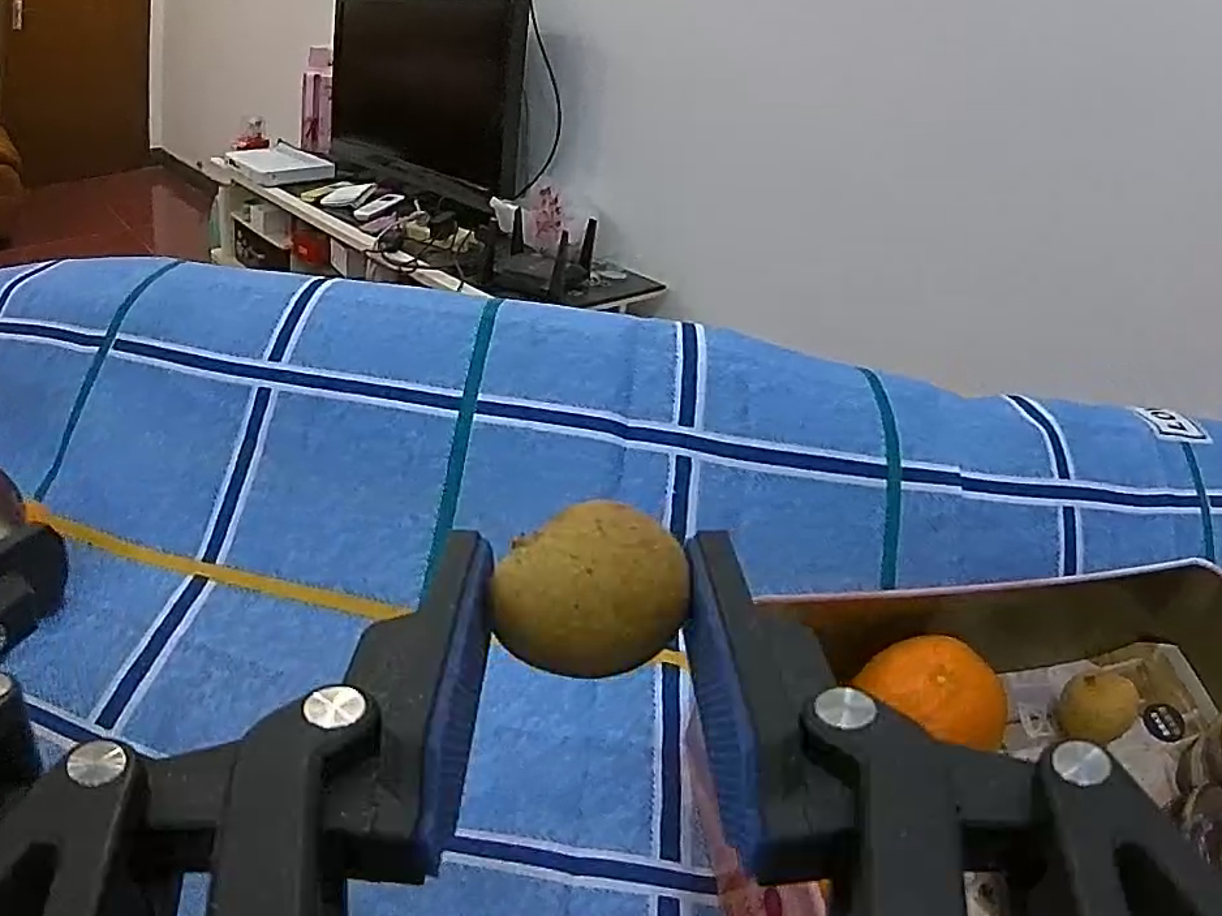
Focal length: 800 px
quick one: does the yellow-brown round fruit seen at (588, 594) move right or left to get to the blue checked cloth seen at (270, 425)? left
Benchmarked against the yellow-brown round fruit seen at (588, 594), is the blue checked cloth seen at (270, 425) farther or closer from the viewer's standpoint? farther
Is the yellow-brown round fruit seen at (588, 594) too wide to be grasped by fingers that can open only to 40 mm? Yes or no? no
